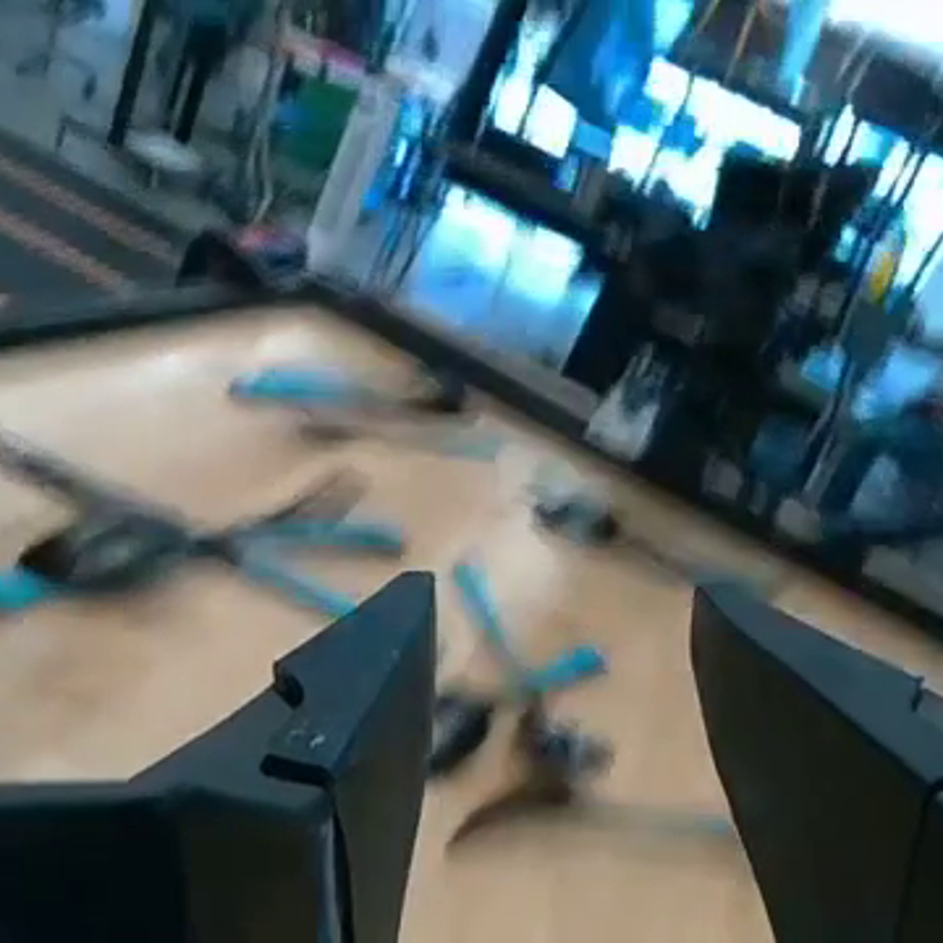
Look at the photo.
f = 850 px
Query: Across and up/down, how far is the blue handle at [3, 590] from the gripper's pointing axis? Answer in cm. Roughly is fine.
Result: 19 left, 9 down
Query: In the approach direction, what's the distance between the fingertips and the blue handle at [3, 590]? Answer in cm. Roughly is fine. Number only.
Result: 18
